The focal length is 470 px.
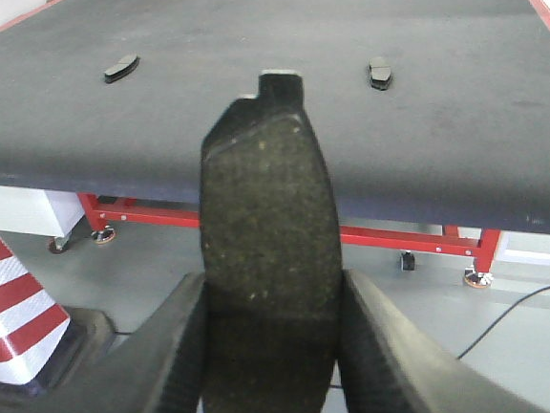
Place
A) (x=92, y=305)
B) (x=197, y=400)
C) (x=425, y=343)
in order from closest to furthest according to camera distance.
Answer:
1. (x=425, y=343)
2. (x=197, y=400)
3. (x=92, y=305)

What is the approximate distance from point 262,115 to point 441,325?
1458 millimetres

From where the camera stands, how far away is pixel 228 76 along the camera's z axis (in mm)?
857

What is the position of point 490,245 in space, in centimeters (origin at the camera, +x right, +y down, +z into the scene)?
(65.9, 11.8, 145.6)

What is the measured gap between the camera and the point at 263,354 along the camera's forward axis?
121 mm

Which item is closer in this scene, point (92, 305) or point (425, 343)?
point (425, 343)

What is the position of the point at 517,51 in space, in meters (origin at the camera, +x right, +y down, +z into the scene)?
(0.435, -0.280, 0.844)

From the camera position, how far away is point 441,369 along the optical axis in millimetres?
79

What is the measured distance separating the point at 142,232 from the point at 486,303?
1246mm

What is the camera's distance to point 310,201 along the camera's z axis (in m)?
0.11

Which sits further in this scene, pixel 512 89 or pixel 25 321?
pixel 25 321

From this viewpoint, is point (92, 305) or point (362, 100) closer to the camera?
point (362, 100)

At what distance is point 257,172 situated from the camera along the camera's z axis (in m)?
0.11

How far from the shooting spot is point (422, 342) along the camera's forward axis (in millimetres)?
88

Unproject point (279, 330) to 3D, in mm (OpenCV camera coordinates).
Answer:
(1, 31, 120)

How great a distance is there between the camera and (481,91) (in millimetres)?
732

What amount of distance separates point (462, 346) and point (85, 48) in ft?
4.12

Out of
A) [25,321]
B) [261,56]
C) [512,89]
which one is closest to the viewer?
[512,89]

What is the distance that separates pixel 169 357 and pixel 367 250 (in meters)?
1.67

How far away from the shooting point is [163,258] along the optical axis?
1726mm

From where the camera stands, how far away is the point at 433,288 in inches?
60.75

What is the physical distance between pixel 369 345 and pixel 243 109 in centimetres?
6.0

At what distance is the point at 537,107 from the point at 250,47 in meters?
0.55
